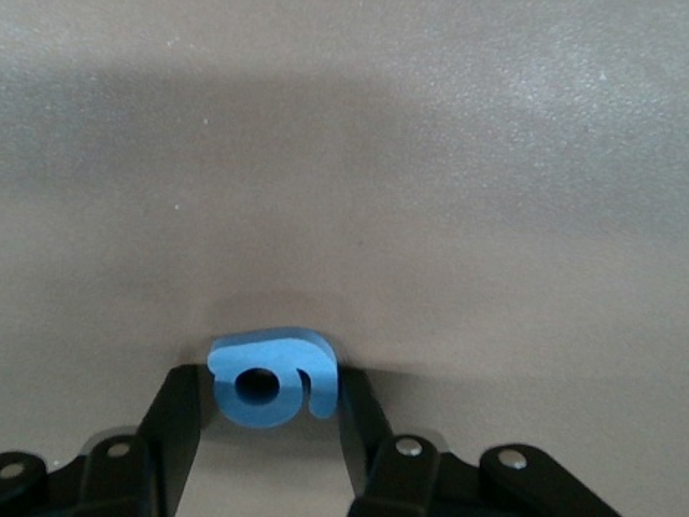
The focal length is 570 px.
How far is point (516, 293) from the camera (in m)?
0.15
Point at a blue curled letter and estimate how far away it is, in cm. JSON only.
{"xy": [287, 352], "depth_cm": 14.4}
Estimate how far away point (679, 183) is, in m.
0.14
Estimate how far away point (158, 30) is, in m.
0.14
